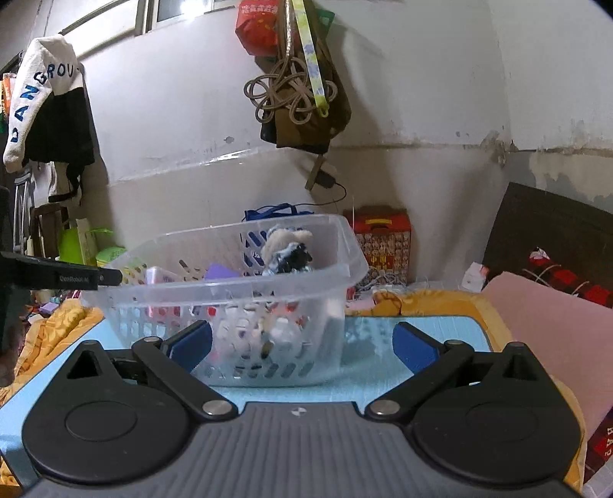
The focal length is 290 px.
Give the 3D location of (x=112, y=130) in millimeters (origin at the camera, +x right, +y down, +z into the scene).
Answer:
(-854, -565, 982)

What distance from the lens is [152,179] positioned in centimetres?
105.4

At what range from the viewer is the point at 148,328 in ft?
0.77

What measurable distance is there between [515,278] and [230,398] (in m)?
0.83

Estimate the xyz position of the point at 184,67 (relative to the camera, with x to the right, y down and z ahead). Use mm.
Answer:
(-480, -765, 898)

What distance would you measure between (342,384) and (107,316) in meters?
0.24

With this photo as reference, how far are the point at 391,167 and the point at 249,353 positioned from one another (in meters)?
0.96

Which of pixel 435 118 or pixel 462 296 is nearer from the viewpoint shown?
pixel 462 296

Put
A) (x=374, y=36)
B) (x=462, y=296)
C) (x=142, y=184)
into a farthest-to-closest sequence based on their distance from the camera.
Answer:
(x=142, y=184) → (x=374, y=36) → (x=462, y=296)

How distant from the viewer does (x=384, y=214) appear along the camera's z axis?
42.06 inches

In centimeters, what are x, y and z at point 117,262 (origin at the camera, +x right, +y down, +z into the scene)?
(-22.6, 0.8, 29.7)

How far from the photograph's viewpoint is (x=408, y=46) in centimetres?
84.3

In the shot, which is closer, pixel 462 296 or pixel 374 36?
pixel 462 296

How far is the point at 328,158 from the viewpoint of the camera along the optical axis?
1012mm

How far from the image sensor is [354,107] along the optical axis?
3.110ft

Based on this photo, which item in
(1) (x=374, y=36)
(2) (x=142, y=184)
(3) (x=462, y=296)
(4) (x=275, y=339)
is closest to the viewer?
(4) (x=275, y=339)

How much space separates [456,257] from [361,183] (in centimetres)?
53.8

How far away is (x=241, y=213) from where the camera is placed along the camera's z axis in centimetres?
109.4

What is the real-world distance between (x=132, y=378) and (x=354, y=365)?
9.46 inches

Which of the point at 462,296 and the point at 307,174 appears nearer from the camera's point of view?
the point at 462,296

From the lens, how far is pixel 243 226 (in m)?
0.37

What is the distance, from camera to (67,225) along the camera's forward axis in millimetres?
1057

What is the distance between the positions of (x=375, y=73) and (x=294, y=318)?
3.410 feet
